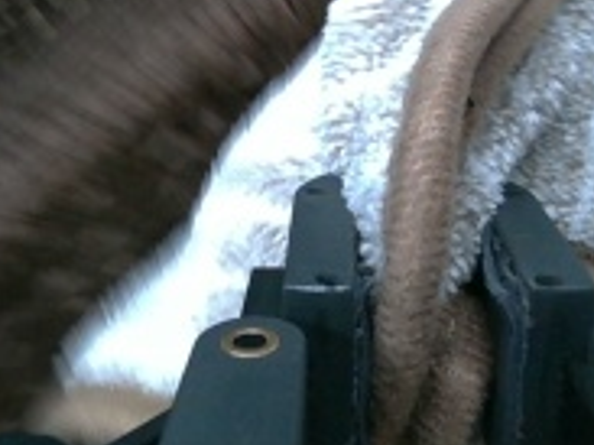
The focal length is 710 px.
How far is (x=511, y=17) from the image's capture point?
93 mm

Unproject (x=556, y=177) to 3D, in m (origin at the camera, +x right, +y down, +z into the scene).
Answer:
(0.040, -0.007, 0.106)

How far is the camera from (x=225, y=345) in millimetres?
71

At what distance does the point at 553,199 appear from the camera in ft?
0.348

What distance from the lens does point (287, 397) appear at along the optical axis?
63 mm

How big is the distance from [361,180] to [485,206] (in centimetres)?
1.7

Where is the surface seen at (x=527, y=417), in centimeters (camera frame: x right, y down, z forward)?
(2.6, 2.2, 7.8)

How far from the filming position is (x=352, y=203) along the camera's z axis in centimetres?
9.5

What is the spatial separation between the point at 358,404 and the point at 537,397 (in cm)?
2.0

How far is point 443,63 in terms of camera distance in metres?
0.087

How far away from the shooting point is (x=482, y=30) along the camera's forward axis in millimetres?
89

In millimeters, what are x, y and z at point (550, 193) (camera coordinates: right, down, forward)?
(39, -5, 106)

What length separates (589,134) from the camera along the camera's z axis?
106mm

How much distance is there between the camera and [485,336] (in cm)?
8.7
